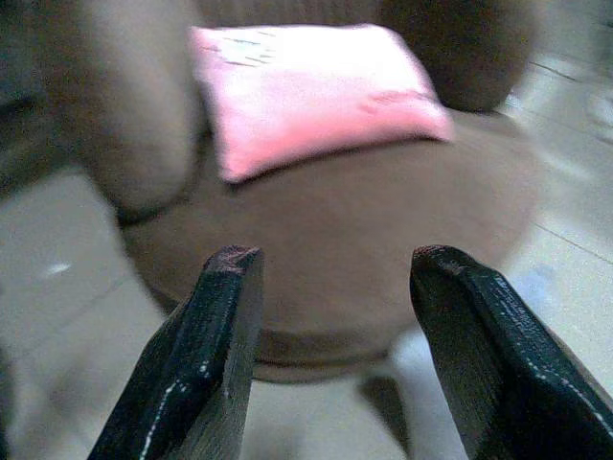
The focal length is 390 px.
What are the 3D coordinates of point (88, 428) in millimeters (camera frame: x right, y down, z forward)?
(-434, 404, 786)

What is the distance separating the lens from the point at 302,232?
1.861 ft

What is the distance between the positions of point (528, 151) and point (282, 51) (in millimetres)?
537

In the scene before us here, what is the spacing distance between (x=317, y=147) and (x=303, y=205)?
104mm

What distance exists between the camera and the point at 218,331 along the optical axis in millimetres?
62

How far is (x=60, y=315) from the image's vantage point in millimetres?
899

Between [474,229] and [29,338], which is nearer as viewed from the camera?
[474,229]

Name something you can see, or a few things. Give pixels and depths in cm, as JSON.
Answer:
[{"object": "pillow", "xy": [306, 101], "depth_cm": 61.1}]

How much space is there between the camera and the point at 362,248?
1.826 ft

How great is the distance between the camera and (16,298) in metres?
0.918

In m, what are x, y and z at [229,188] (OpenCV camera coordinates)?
(-0.122, -0.061, 0.627)

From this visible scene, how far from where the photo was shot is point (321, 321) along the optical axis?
519mm

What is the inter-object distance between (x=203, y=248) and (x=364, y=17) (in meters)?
0.590

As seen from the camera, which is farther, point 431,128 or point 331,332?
point 431,128

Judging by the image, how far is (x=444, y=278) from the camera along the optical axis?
80mm

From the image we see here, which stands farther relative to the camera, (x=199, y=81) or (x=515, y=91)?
(x=515, y=91)

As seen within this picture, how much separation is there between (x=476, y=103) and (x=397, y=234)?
444 millimetres

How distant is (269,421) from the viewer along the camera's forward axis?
2.569 feet
